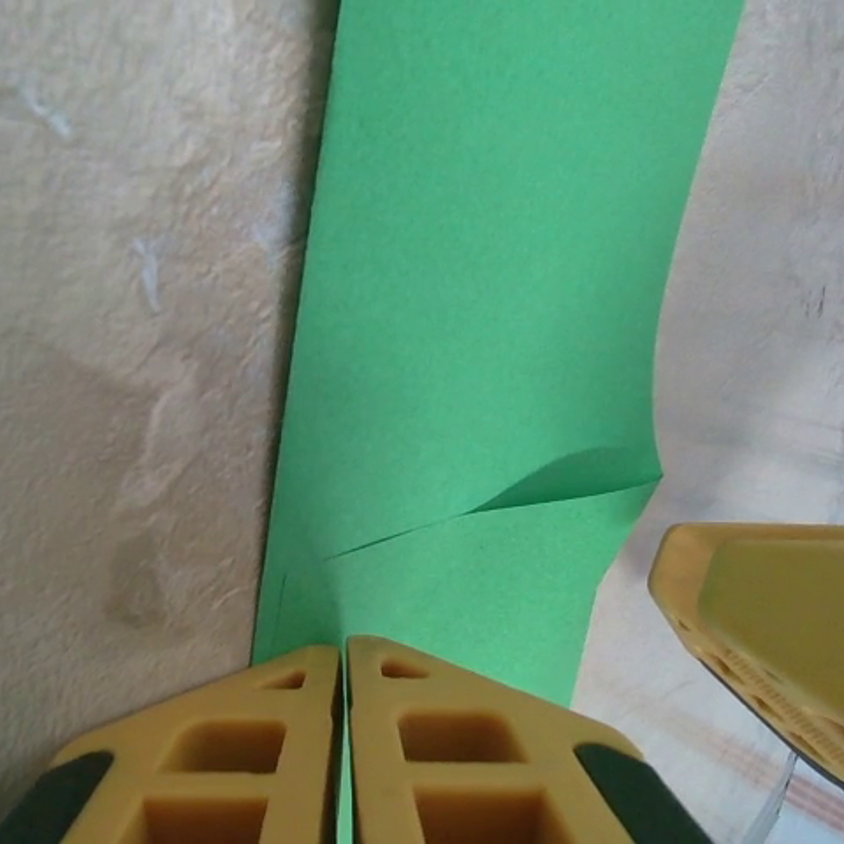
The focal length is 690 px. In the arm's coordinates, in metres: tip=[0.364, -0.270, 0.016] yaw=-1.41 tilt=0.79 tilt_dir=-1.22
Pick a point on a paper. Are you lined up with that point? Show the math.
Paper: at (496, 319)
Spot straight below the gripper: (334, 666)
Error right in the image ≈ 0.029 m
Error up in the image ≈ 0.044 m
Image right, in the arm's axes = (cos(yaw), sin(yaw)) = (cos(-1.41), sin(-1.41)) = (0.160, -0.987)
Image up, in the arm's axes = (-sin(yaw), cos(yaw)) = (0.987, 0.160)
Move = error right * image right + error up * image up = 0.029 * (0.160, -0.987) + 0.044 * (0.987, 0.160) = (0.048, -0.022) m
Target = tip + move = (0.364, -0.270) + (0.048, -0.022) = (0.412, -0.292) m
Distance to move = sqrt(0.048^2 + (-0.022)^2) = 0.053 m
Lined up (within 0.02 m)? 0.053 >= 0.02, so no
